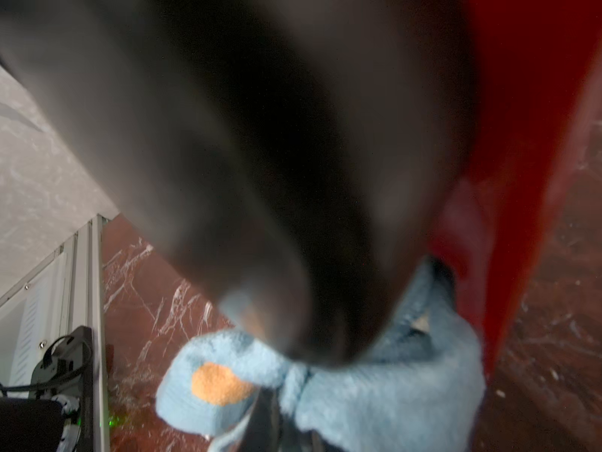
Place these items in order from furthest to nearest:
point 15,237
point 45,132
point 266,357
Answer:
1. point 15,237
2. point 45,132
3. point 266,357

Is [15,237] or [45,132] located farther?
[15,237]

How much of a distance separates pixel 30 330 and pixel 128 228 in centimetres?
16.7

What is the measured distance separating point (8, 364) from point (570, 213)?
0.57 meters

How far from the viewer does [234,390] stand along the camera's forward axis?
0.09m

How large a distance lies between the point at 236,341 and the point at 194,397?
26mm

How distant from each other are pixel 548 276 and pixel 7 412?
38.3 cm

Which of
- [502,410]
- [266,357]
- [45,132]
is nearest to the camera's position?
[266,357]

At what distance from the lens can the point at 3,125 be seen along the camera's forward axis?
318mm

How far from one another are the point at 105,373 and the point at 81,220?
0.968ft

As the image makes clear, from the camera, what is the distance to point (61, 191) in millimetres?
384

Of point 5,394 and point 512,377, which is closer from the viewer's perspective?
point 512,377

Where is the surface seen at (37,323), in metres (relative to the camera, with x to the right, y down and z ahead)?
(-0.350, 0.121, 0.321)

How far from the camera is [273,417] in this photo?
67mm

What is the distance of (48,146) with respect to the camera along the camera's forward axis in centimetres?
35.2

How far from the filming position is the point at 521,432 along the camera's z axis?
122 millimetres

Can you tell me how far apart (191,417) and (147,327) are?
19.2 centimetres

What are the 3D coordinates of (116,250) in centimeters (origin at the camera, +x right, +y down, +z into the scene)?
(-25.8, 3.2, 34.4)

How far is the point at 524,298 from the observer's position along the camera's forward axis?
0.15m

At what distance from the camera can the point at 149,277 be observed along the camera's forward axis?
0.936 ft

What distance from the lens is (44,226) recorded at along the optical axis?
1.294 ft

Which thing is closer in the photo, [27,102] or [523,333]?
[523,333]

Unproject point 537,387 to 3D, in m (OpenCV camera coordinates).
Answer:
(0.116, 0.074, 0.128)
